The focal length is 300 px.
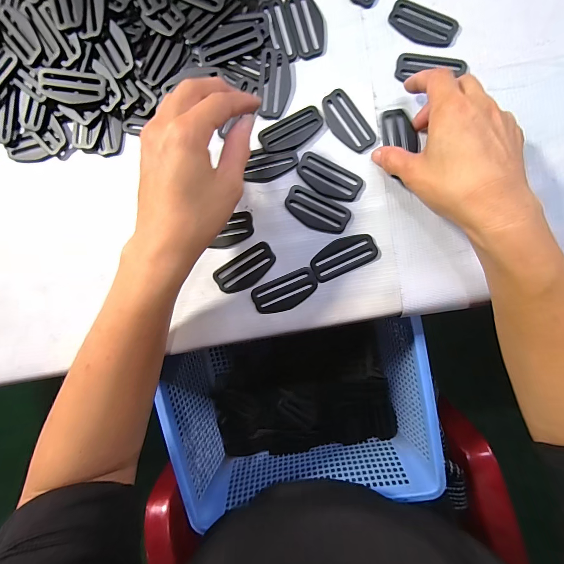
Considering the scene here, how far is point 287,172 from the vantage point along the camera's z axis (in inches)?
10.73

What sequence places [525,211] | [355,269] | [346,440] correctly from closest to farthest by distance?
[525,211], [355,269], [346,440]

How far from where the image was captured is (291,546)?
193 mm

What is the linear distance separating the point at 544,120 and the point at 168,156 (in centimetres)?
31.1

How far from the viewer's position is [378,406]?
0.410m

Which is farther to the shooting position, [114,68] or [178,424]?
[178,424]

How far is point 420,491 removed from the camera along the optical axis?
0.341 metres

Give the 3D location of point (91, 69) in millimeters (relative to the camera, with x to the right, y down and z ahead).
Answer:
(-174, -195, 271)

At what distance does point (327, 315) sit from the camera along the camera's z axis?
269 mm

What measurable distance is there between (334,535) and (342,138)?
0.312 m

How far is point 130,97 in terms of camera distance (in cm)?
27.3

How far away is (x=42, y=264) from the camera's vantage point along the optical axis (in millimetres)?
296

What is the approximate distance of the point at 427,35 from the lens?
0.263m

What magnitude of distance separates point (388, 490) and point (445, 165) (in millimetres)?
358

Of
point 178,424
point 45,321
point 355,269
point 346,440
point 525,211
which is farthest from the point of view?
point 346,440

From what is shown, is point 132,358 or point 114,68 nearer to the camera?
point 132,358

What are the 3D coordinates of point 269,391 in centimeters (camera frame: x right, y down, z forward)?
(-1.8, 15.7, 42.3)

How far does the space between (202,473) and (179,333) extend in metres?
0.223

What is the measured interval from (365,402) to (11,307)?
425 millimetres

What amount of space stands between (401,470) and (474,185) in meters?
0.348

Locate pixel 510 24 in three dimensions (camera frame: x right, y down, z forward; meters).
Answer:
(0.198, -0.223, 0.257)

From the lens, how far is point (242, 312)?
0.273m
